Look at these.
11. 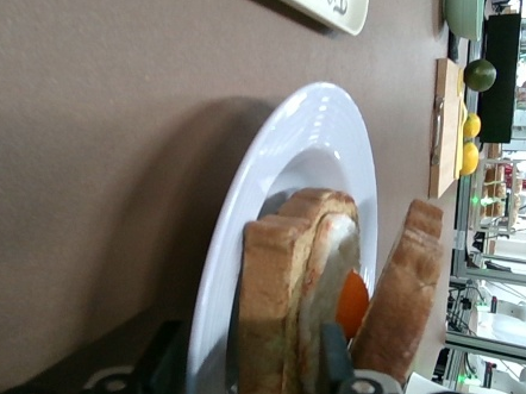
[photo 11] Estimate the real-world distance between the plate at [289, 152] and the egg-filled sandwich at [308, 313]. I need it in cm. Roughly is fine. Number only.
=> 7
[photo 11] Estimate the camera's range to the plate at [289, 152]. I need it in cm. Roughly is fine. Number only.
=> 19
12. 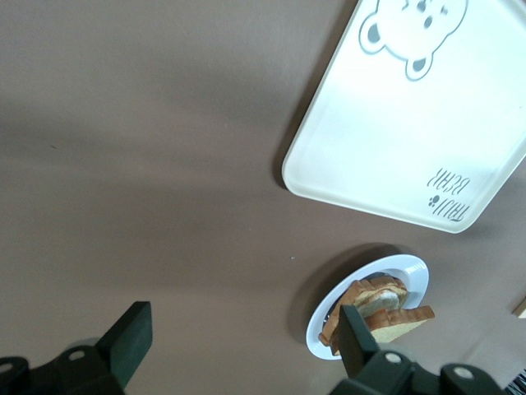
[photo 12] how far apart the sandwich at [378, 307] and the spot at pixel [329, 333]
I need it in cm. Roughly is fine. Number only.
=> 8
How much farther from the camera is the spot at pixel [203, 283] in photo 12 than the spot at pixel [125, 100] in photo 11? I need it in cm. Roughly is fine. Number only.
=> 23
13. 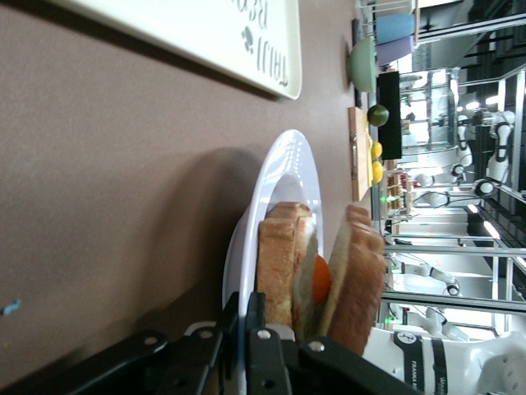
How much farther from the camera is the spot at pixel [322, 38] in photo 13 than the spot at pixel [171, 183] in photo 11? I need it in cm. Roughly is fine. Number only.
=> 34
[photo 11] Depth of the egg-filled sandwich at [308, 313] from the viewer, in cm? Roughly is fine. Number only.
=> 19
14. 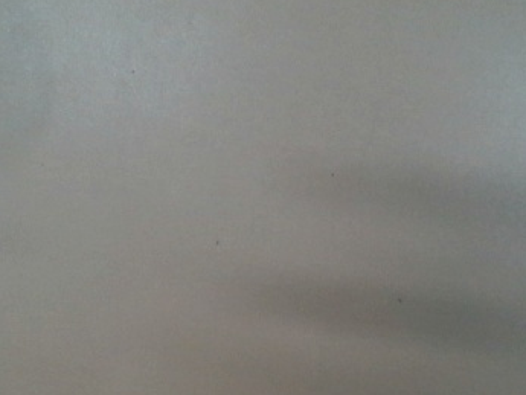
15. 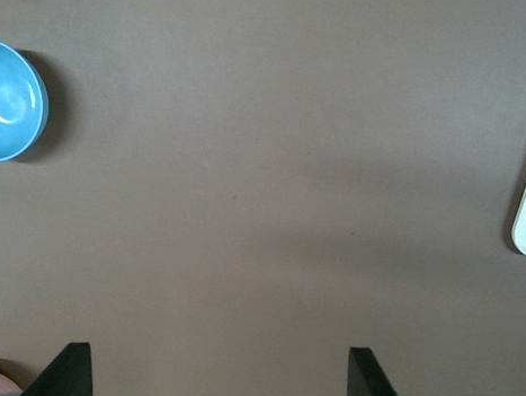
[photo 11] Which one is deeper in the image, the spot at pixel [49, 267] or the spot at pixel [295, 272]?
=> spot at pixel [295, 272]
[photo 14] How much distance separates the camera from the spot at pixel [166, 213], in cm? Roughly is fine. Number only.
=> 47
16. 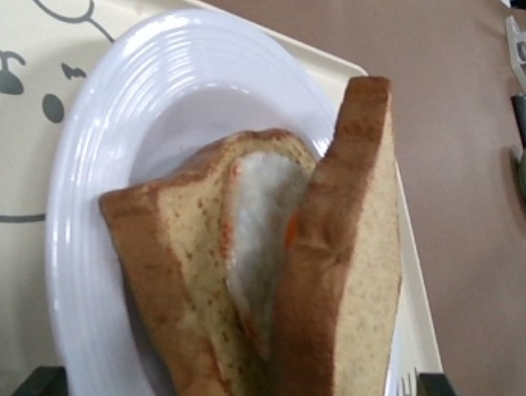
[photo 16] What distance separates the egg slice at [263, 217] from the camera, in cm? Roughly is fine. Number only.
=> 21
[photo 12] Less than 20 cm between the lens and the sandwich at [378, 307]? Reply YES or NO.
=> NO.
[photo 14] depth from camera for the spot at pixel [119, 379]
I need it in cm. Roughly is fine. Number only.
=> 49
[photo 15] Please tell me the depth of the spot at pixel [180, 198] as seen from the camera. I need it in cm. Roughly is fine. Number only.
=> 55
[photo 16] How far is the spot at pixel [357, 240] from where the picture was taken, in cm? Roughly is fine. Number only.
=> 18
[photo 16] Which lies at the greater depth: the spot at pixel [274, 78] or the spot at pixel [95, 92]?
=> spot at pixel [274, 78]
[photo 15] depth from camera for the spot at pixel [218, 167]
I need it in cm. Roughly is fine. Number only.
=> 54
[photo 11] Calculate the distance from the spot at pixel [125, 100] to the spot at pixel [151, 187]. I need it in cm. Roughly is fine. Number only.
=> 3
